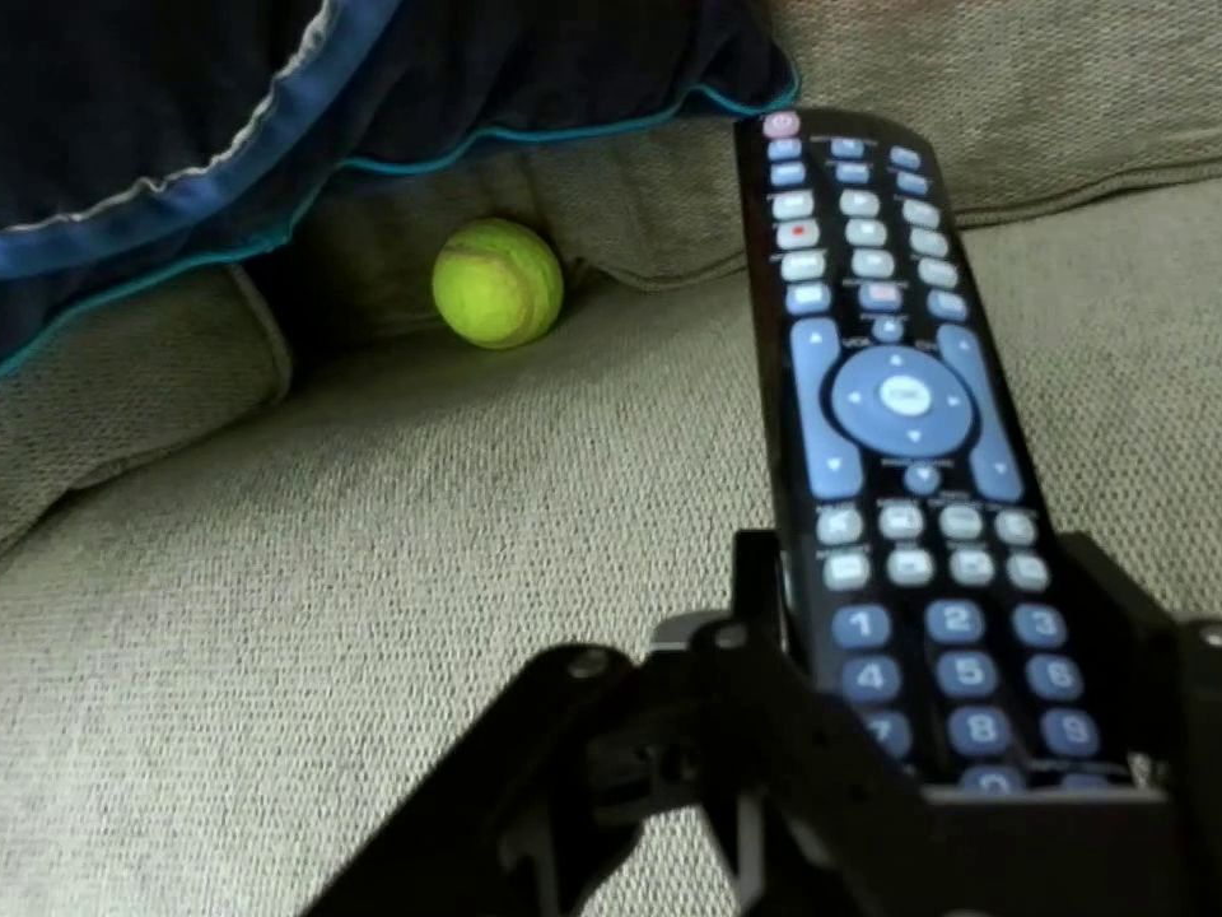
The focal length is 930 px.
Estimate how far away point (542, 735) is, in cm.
10.3
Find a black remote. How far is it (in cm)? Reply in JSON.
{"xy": [906, 395], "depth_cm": 17.3}
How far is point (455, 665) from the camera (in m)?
0.282
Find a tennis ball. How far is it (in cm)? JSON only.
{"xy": [498, 283], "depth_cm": 45.0}
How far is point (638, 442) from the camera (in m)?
0.309
